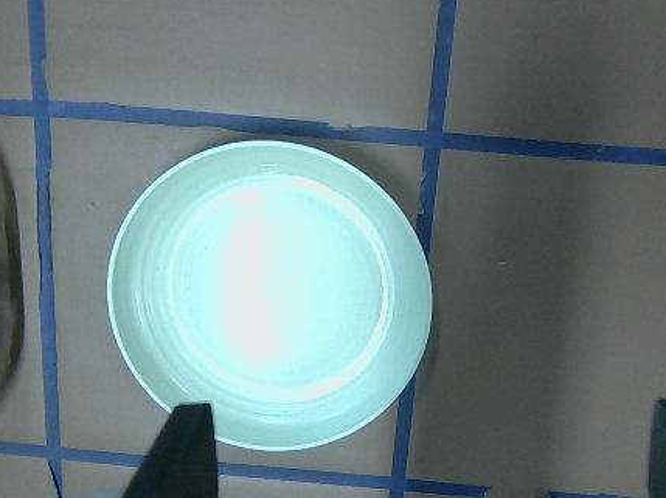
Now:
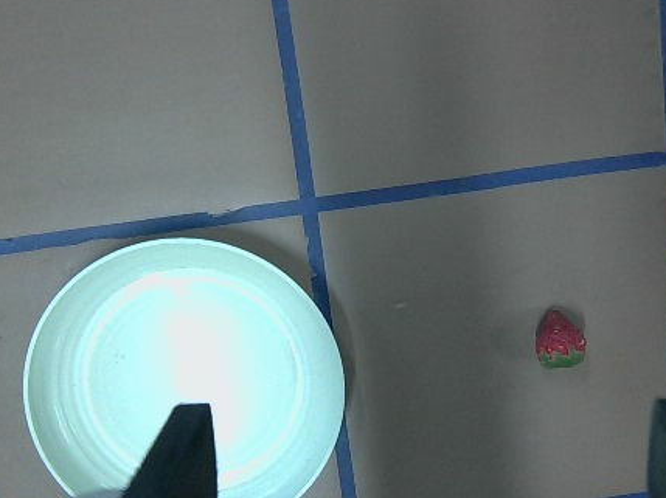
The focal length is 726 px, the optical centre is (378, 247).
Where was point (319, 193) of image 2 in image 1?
[447, 128]
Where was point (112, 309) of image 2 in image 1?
[212, 201]
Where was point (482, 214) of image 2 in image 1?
[610, 188]
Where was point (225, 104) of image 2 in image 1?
[373, 14]
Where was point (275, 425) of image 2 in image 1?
[347, 353]
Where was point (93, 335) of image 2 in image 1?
[187, 223]
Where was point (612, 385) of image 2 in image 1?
out of view
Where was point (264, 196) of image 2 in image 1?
[390, 119]
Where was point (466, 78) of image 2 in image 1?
[633, 40]
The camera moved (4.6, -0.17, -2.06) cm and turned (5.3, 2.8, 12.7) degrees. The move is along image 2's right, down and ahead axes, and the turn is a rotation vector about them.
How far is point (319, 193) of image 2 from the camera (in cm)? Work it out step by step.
Match in image 1: (447, 128)
Lens distortion: small
Corrected for the turn = (447, 128) rotated by (-5.3, -2.8, -12.7) degrees = (391, 188)
Disparity in x = 391 − 319 = 72 px
Pixels from centre = 391 − 378 = 13 px
Depth = (focal length × move right − pixels from centre × move ahead) / disparity = (726 × 4.6 − 13 × (-2.06)) / 72 = (3339.6 − (-26.78)) / 72 = 3366.38 / 72 = 46.8 cm
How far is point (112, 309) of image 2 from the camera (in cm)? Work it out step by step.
Match in image 1: (212, 201)
Lens distortion: small
Corrected for the turn = (212, 201) rotated by (-5.3, -2.8, -12.7) degrees = (176, 310)
Disparity in x = 176 − 112 = 64 px
Pixels from centre = 176 − 378 = -202 px
Depth = (focal length × move right − pixels from centre × move ahead) / disparity = (726 × 4.6 − (-202) × (-2.06)) / 64 = (3339.6 − 416.12) / 64 = 2923.48 / 64 = 45.7 cm
